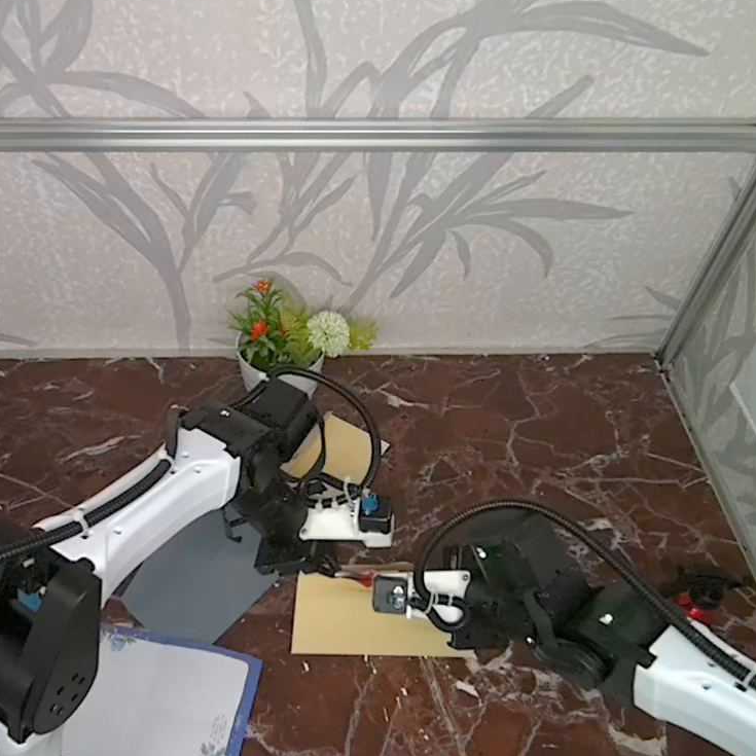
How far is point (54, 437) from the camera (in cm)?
112.9
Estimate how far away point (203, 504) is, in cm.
61.1
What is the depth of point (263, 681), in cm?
88.5
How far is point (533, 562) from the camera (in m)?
0.596
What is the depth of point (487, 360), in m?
1.224
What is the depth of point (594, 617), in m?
0.580
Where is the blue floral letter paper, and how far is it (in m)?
(171, 717), 0.859 m
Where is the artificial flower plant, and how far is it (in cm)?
(268, 326), 104.4 cm
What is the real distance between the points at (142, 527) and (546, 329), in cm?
91.3
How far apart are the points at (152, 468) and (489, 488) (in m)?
0.618
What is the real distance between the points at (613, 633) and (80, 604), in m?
0.386
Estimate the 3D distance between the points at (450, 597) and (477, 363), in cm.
61.3
